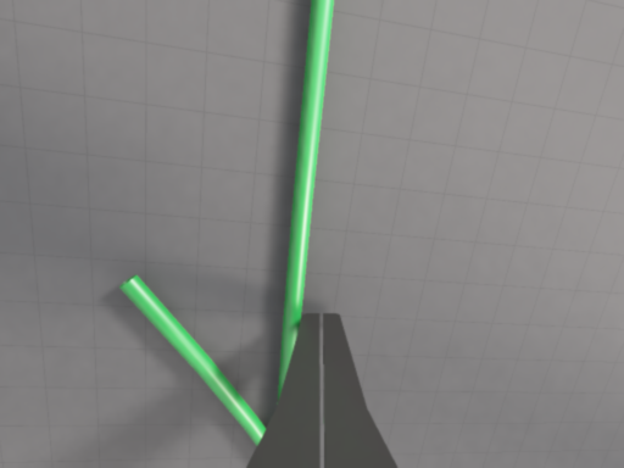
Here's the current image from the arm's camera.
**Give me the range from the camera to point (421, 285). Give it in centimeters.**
Its depth is about 11.8 centimeters.

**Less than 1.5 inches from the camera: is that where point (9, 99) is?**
no

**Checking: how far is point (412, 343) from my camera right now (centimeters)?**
Roughly 12.4 centimeters.

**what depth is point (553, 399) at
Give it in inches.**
I'd estimate 5.5 inches.

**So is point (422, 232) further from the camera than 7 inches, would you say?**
no

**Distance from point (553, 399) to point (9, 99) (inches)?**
It's about 8.0 inches.

